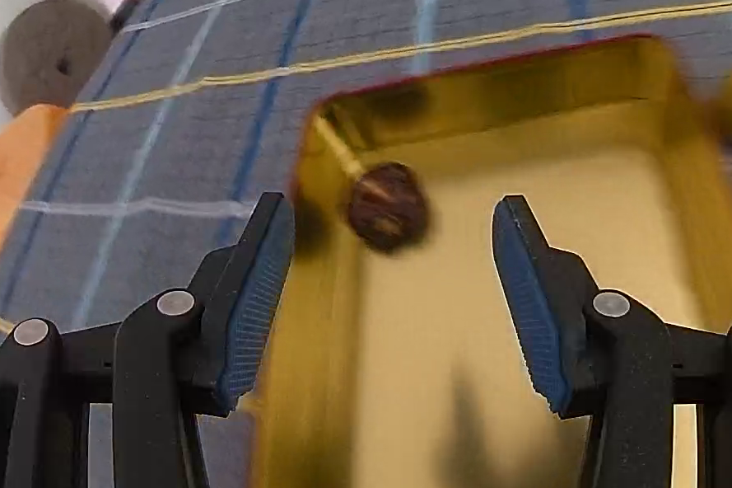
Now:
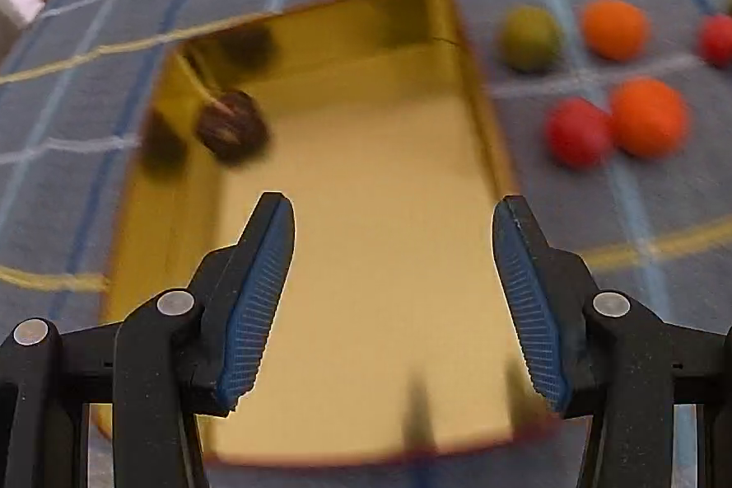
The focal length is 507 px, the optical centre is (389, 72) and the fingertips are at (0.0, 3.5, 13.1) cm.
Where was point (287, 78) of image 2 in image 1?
[453, 138]
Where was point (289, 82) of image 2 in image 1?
[455, 142]
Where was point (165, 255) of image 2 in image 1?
[313, 352]
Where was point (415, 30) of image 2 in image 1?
[618, 87]
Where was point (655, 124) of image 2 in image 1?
out of view
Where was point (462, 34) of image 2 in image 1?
[679, 98]
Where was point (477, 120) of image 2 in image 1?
[680, 197]
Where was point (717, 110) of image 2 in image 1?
out of view
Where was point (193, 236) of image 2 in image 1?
[340, 330]
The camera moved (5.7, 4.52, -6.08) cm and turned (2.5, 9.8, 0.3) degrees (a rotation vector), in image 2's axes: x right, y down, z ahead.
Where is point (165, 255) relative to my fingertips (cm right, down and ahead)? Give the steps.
In image 1: (313, 352)
Lens distortion: too large to triangulate
Depth ≈ 22.9 cm
Right of the camera ≈ -11.5 cm
Down from the camera ≈ 9.3 cm
Offset = (right, down, depth) − fingertips = (-11.5, 9.3, 22.9) − (0.0, 3.5, 13.1) = (-11.5, 5.8, 9.8) cm
Would the fingertips close on that exact spot? no
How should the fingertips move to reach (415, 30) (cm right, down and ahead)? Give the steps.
In image 1: (618, 87)
Lens distortion: too large to triangulate
Depth ≈ 30.3 cm
Right of the camera = (x − centre x) × depth ÷ focal length = (415 − 389) × 30.3 ÷ 507 = 1.6 cm
Down from the camera = (y − centre y) × depth ÷ focal length = (30 − 72) × 30.3 ÷ 507 = -2.5 cm
Offset = (right, down, depth) − fingertips = (1.6, -2.5, 30.3) − (0.0, 3.5, 13.1) = (1.6, -6.0, 17.2) cm
Would the fingertips close on that exact spot? no
